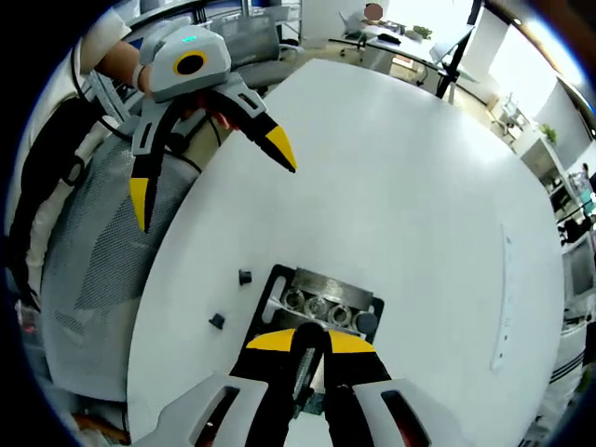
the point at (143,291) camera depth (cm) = 21.1
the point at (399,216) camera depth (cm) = 26.2
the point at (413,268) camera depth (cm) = 23.6
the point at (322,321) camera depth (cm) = 16.9
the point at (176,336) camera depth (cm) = 19.4
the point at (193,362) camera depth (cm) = 18.4
